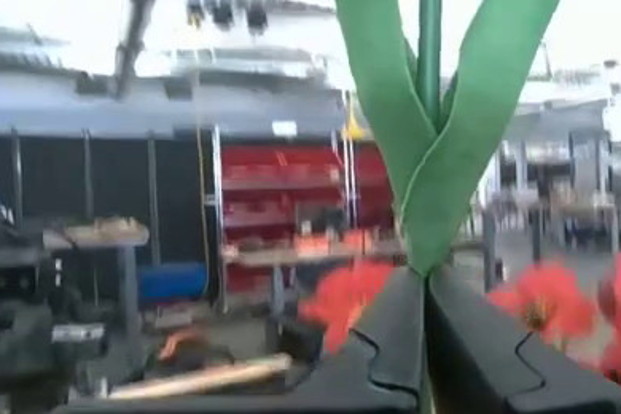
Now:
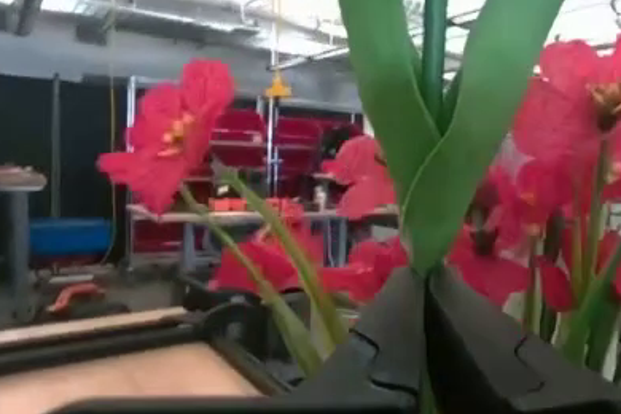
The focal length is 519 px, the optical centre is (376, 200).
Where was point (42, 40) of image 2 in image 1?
[137, 101]
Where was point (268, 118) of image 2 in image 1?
[343, 155]
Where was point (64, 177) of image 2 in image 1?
[161, 224]
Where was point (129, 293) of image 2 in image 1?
[227, 332]
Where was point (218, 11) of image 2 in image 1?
[291, 58]
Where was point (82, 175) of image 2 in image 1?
[176, 220]
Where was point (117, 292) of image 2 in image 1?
[215, 331]
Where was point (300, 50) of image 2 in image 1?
hidden
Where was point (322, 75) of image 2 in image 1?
hidden
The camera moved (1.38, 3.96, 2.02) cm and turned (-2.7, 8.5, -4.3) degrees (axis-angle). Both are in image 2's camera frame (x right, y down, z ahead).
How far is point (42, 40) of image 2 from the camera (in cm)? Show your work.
In image 1: (137, 101)
Lens distortion: small
Corrected for the turn = (137, 101) rotated by (2.7, -8.5, 4.3) degrees = (43, 43)
Disparity in y = 43 - 40 = 3 px, too small to triangulate
Depth by eye ~ 383.1 cm
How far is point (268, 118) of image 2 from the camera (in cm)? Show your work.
In image 1: (343, 155)
Lens distortion: small
Corrected for the turn = (343, 155) rotated by (2.7, -8.5, 4.3) degrees = (269, 124)
Disparity in y = 124 - 118 = 6 px, too small to triangulate
Depth by eye ~ 434.0 cm
